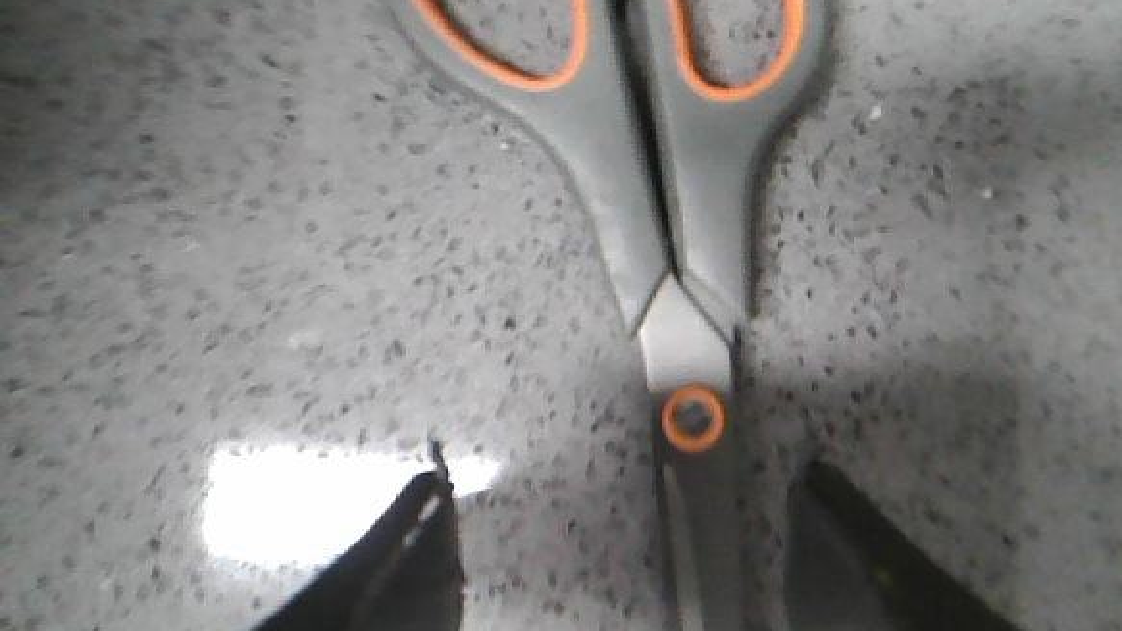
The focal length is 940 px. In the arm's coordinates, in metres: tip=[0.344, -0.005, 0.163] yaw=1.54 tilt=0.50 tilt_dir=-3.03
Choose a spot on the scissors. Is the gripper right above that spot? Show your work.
Scissors: pixel (664, 177)
Spot straight below the gripper: (648, 495)
Error right in the image ≈ 0.005 m
Error up in the image ≈ 0.056 m
Image right, in the arm's axes = (cos(yaw), sin(yaw)) = (cos(1.54), sin(1.54)) = (0.031, 1.000)
Image up, in the arm's axes = (-sin(yaw), cos(yaw)) = (-1.000, 0.031)
Move = error right * image right + error up * image up = 0.005 * (0.031, 1.000) + 0.056 * (-1.000, 0.031) = (-0.056, 0.007) m
Target = tip + move = (0.344, -0.005) + (-0.056, 0.007) = (0.288, 0.002) m
Distance to move = sqrt((-0.056)^2 + 0.007^2) = 0.056 m
Lined up (within 0.02 m)? 0.056 >= 0.02, so no
